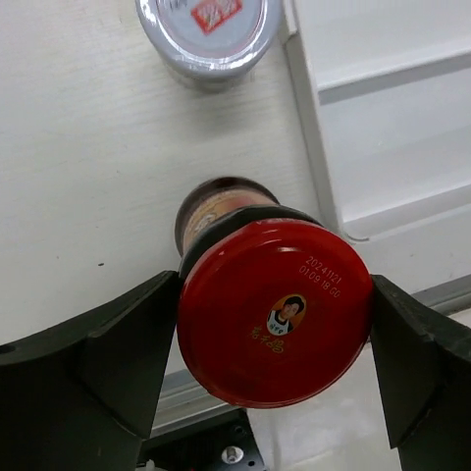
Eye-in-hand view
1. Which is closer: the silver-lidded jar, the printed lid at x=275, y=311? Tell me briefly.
The printed lid is in front.
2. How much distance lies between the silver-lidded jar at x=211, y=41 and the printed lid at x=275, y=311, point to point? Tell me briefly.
Best guess: 119 millimetres.
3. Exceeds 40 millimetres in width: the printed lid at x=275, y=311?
Yes.
